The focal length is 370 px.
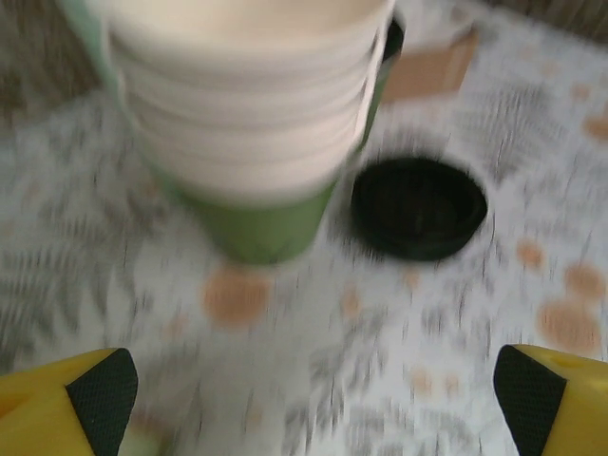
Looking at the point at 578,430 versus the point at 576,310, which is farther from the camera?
the point at 576,310

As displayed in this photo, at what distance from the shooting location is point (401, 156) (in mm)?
278

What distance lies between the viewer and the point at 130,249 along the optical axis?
0.889 ft

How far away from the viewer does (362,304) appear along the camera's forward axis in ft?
0.81

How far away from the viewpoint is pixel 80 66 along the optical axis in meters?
0.38

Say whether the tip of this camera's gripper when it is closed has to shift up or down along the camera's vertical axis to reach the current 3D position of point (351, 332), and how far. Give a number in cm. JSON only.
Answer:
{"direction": "down", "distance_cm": 3.2}

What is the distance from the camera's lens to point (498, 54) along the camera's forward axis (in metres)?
0.41

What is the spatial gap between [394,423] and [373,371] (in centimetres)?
3.0

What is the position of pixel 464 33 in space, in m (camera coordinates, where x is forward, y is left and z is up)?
(0.338, -0.145, 0.180)

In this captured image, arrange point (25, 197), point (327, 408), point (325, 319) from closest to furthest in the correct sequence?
point (327, 408), point (325, 319), point (25, 197)

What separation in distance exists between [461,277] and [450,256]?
0.073 feet

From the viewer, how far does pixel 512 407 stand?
8.7 centimetres

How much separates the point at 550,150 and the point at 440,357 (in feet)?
0.74

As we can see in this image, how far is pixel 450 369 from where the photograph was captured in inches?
8.83

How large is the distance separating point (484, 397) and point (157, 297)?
0.705 ft

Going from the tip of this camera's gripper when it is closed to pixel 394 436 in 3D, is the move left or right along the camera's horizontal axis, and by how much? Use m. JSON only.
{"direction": "right", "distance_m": 0.047}

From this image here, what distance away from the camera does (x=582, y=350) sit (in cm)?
23.1

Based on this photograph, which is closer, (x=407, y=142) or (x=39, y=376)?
(x=39, y=376)

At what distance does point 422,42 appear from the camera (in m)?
0.35

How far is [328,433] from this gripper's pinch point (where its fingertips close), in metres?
0.14

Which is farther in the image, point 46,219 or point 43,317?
point 46,219

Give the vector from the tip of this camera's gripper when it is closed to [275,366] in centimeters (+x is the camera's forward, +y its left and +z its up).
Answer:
(13.2, 2.1, -5.0)

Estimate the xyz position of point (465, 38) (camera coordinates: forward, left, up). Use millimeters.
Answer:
(332, -143, 172)

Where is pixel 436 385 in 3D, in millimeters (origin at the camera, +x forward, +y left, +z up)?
(219, -77, -93)

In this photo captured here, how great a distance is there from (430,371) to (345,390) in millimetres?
54

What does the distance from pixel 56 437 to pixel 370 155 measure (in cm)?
29.4

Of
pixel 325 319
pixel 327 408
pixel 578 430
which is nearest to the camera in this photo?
pixel 578 430
